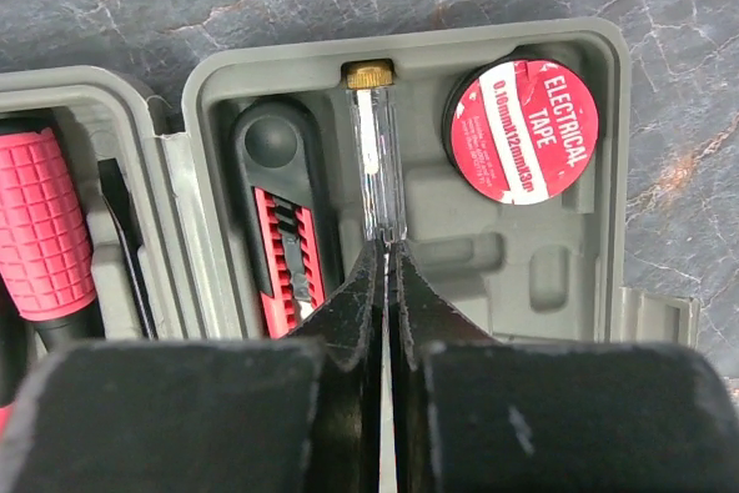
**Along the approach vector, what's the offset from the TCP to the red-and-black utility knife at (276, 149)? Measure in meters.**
0.014 m.

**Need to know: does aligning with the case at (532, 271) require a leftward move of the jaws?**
No.

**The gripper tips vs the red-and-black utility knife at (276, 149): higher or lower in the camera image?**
Lower.

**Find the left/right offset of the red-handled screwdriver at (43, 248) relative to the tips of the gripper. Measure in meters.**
0.093 m left.

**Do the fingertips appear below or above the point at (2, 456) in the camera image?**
Above.

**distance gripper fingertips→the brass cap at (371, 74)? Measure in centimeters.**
5.4 cm.

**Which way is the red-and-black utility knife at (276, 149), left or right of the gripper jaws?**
Left.

